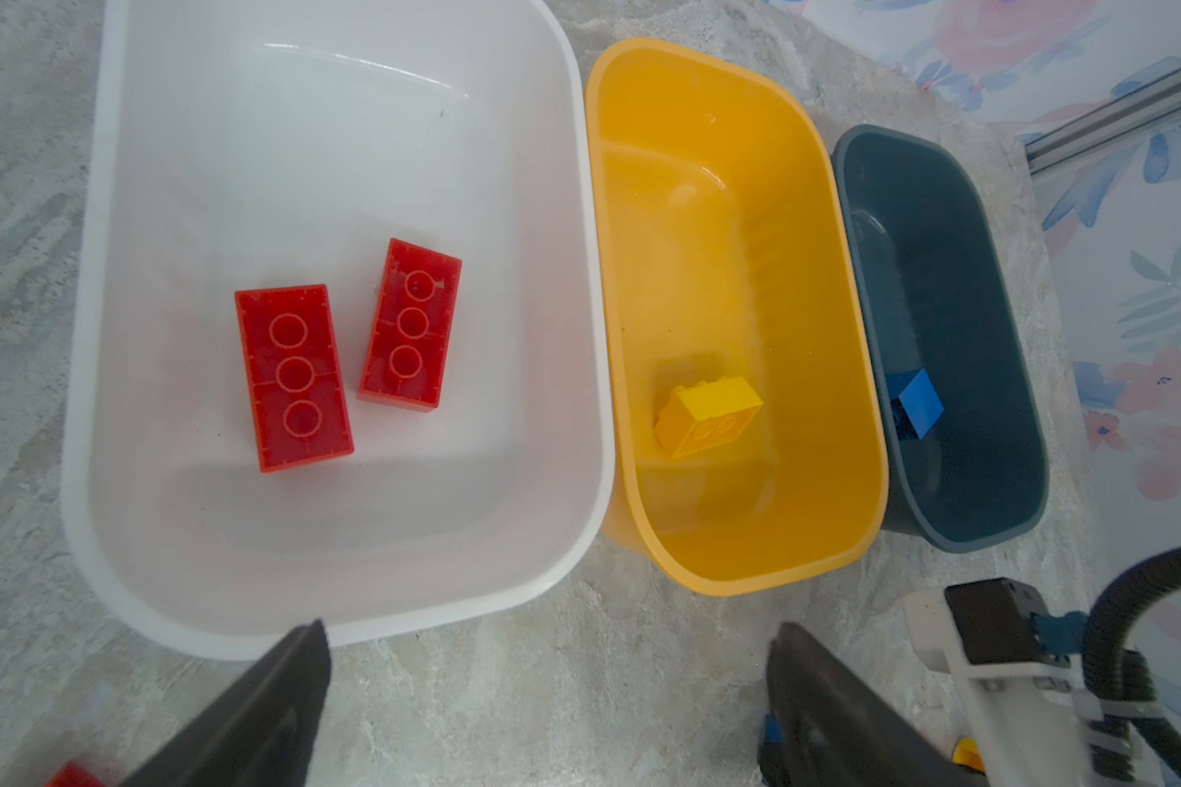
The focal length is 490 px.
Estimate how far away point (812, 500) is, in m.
0.277
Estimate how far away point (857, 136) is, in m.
0.301
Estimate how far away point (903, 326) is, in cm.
39.1
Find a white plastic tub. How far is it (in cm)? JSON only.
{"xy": [341, 93], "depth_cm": 23.5}
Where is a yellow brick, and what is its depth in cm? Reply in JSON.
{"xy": [707, 413], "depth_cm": 24.8}
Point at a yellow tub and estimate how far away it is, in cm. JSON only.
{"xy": [722, 239], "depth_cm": 32.5}
